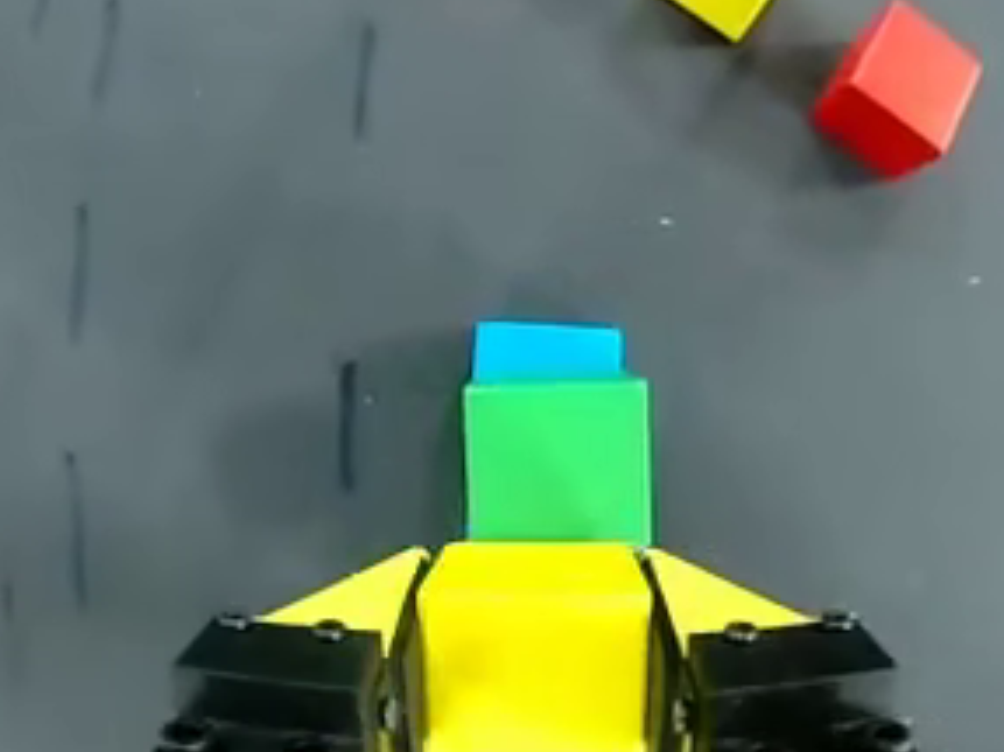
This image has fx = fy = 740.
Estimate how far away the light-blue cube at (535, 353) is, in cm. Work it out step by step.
Real span: about 3.1 cm
Opposite edges: (474, 353), (624, 353)
Apparent span = 624 - 474 = 150 px
Distance from the camera = focal length * real span / apparent span = 740 * 3.1 / 150 = 15.3 cm
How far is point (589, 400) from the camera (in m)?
0.120
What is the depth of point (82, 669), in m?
0.169
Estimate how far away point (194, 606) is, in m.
0.172
